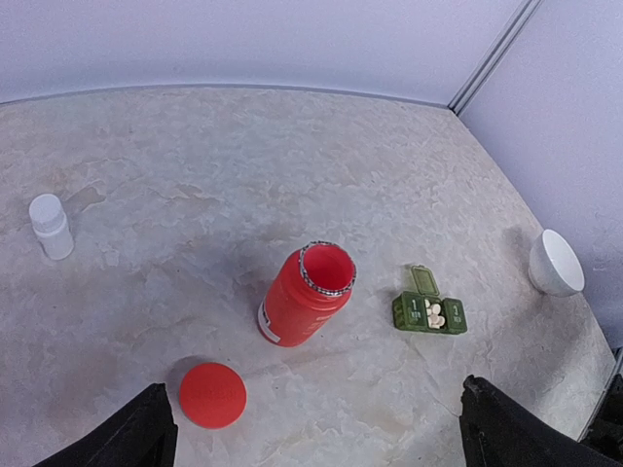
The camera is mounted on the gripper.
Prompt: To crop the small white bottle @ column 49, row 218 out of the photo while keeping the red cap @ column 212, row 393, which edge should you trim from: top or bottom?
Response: top

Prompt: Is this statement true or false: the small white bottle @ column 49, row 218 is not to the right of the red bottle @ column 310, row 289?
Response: true

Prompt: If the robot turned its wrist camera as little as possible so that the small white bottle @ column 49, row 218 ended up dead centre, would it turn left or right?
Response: left

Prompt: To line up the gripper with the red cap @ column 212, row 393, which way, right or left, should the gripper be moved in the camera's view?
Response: left

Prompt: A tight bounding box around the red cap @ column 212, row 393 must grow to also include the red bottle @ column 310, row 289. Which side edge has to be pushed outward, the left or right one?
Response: right

